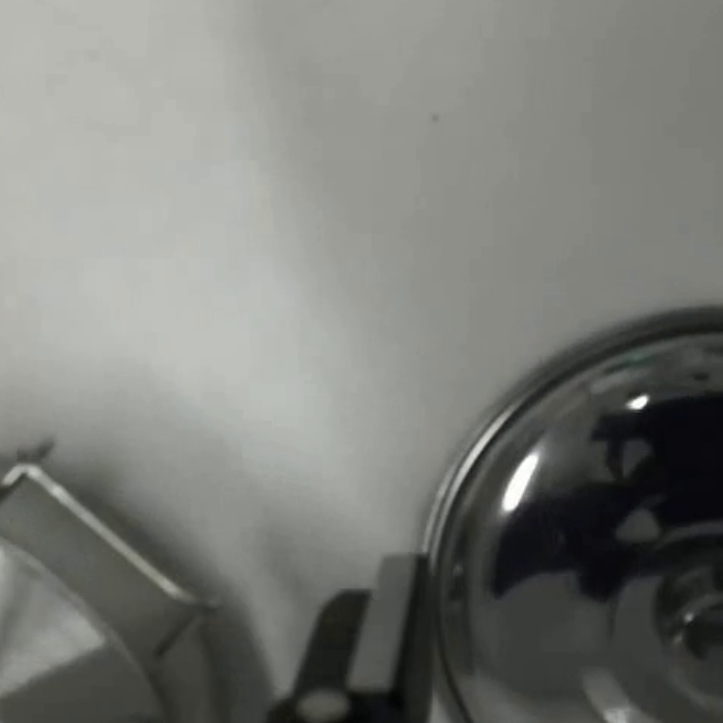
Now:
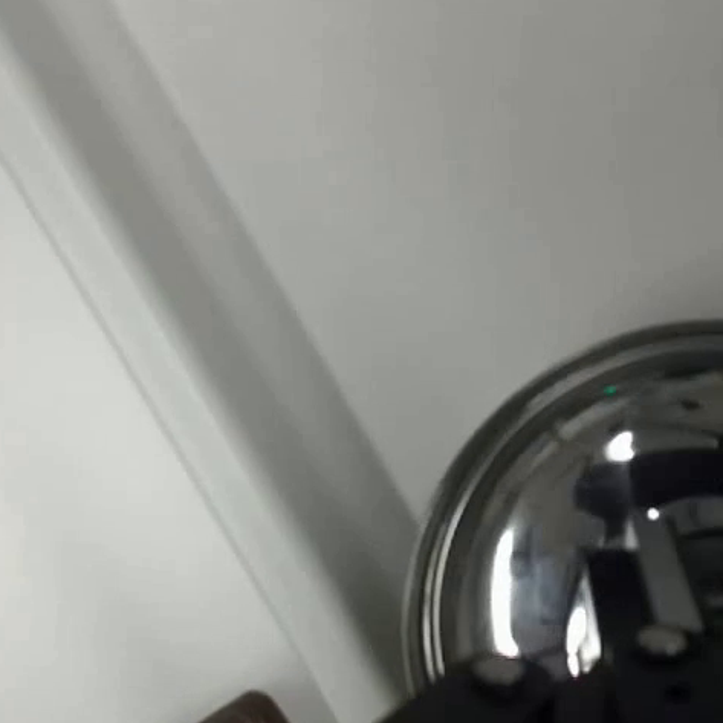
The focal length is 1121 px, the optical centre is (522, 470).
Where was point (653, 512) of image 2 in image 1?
moved
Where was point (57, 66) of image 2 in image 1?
out of view
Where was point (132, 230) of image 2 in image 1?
out of view
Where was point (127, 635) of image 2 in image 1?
out of view
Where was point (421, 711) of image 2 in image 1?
on the gripper
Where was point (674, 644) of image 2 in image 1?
on the gripper
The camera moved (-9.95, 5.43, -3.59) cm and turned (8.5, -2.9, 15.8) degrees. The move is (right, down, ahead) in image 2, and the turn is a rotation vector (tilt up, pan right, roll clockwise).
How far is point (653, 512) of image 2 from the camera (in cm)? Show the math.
In image 1: it moved, so can't triangulate
Depth ≈ 18.1 cm
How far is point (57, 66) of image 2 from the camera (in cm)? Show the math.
In image 1: out of view, so can't triangulate
Depth ≈ 20.7 cm
